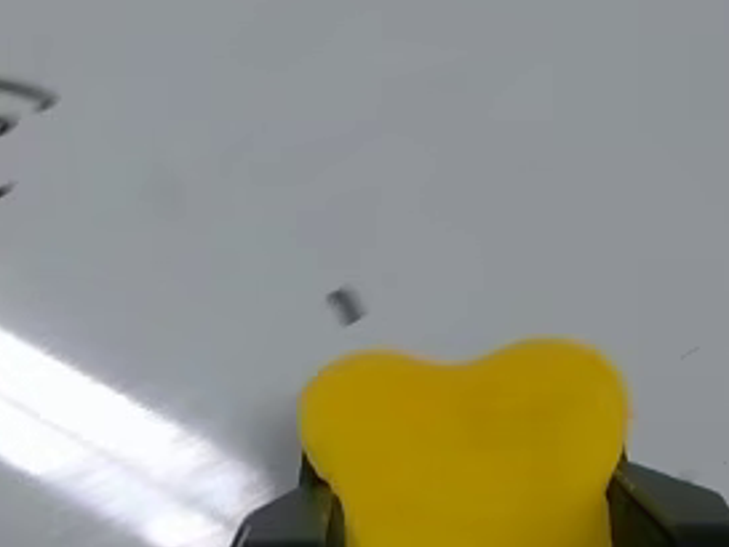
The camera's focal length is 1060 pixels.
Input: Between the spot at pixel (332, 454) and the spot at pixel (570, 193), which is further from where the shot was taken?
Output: The spot at pixel (570, 193).
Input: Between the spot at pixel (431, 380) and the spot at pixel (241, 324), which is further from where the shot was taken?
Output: The spot at pixel (241, 324).
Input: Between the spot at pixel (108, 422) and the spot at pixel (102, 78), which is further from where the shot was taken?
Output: The spot at pixel (102, 78).
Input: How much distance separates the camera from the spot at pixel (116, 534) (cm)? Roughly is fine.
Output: 12 cm.
